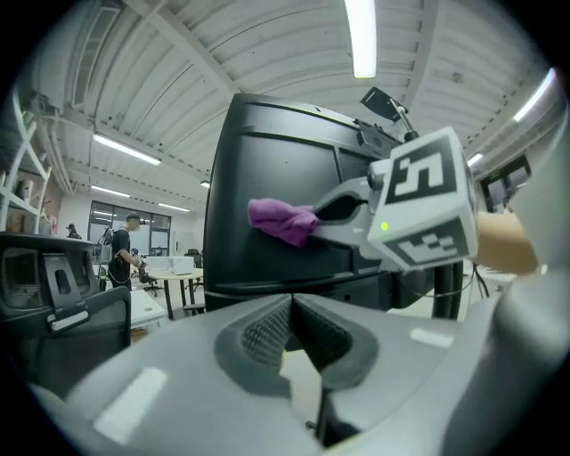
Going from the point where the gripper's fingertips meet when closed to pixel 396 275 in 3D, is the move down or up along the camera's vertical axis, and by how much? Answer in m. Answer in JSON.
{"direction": "down", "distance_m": 0.068}

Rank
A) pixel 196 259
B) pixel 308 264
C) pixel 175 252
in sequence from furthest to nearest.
pixel 175 252, pixel 196 259, pixel 308 264

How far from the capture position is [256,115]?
28.9 cm

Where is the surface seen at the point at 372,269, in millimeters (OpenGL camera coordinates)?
(194, -97, -270)

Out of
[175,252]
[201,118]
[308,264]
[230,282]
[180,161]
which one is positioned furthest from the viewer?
[175,252]

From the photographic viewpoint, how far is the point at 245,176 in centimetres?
24.9

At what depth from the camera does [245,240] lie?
227 mm

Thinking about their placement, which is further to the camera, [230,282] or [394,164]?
[230,282]

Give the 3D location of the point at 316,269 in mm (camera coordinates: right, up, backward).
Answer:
(54, -80, -244)

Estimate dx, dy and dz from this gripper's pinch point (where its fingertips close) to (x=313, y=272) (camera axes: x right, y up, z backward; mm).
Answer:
(41, -33, -131)

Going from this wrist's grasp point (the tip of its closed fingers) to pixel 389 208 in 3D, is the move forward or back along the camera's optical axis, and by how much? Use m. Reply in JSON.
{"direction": "back", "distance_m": 0.033}

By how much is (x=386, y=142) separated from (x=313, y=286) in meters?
0.380

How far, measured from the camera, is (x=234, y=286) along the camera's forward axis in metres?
0.208

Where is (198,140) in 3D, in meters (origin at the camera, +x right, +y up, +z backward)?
(-1.515, 1.473, -1.797)

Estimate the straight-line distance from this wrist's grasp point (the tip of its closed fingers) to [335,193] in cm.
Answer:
13.7

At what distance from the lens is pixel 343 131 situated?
1.169 ft

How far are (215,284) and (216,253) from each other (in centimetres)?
5.5

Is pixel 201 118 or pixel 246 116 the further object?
pixel 201 118

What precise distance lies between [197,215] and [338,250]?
19.201 feet

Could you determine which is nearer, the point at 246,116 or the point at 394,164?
the point at 394,164

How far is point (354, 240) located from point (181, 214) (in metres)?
6.318

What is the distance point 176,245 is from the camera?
172.58 inches

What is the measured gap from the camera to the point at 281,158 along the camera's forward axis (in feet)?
0.901

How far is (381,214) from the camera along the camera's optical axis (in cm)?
8.1

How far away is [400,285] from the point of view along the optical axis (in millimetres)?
261

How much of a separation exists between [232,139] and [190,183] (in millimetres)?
3837

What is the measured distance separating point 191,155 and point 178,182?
1248 mm
